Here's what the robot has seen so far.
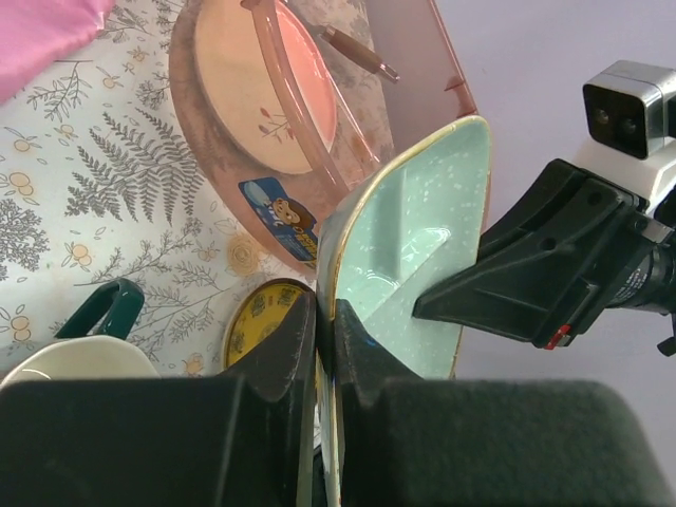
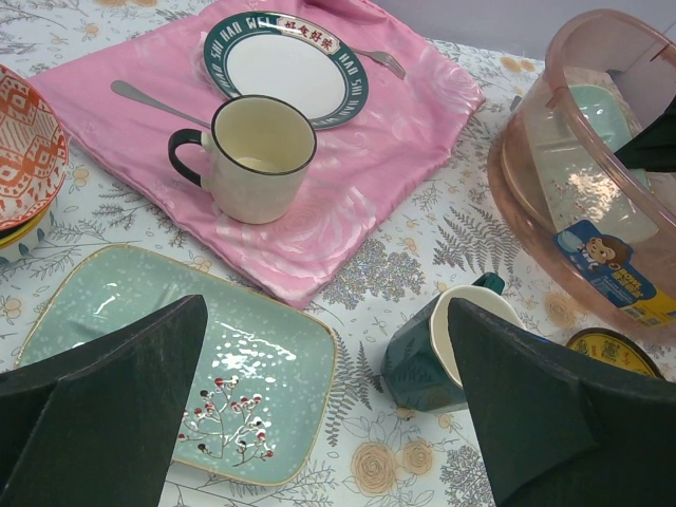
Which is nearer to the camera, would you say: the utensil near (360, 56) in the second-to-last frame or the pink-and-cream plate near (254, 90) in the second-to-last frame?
I'd say the pink-and-cream plate.

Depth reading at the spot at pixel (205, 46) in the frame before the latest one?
It's roughly 0.396 m from the lens.

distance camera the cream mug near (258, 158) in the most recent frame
Its depth is about 0.420 m.

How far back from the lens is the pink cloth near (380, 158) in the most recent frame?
I'd say 0.484 m.

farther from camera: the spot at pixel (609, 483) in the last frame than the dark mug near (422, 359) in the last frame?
nope

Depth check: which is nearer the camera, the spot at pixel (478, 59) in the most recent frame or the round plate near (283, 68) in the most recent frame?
the round plate near (283, 68) in the most recent frame

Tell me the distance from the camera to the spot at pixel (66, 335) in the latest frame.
That's 0.296 m.

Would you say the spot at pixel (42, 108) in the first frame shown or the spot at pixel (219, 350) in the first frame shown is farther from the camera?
I'd go with the spot at pixel (219, 350) in the first frame shown.

